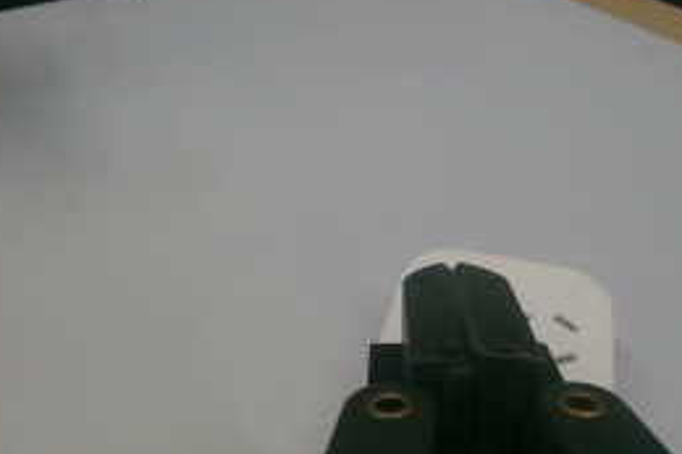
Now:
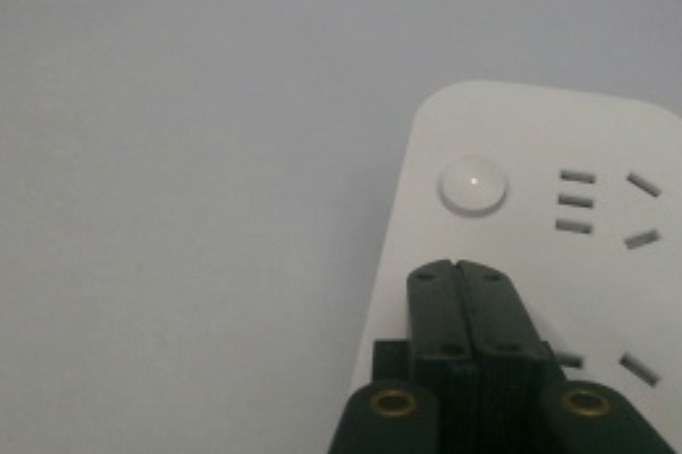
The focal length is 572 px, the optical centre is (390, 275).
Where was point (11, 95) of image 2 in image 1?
[101, 247]
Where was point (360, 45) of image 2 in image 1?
[367, 226]
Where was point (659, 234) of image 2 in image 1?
[576, 356]
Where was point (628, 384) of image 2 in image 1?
out of view
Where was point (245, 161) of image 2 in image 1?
[273, 302]
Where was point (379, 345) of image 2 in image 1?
on the gripper
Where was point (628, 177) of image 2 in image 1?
[554, 317]
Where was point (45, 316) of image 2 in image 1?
[103, 408]
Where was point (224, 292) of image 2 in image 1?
[246, 397]
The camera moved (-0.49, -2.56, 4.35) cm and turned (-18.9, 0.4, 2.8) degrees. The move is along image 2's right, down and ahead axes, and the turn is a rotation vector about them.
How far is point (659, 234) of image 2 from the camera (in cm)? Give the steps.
In image 1: (576, 356)
Lens distortion: small
Corrected for the turn = (576, 356) rotated by (18.9, -0.4, -2.8) degrees = (573, 156)
Parallax in x = 573 - 659 = -86 px
Pixels from centre = 573 - 390 = 183 px
Depth = (focal length * move right - pixels from centre * move ahead) / parallax = (572 * (-0.49) - 183 * 4.35) / (-86) = (-280.28 - 796.05) / (-86) = -1076.33 / (-86) = 12.5 cm
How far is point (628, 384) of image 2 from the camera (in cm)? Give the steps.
In image 1: out of view, so can't triangulate
Depth ~ 11.0 cm
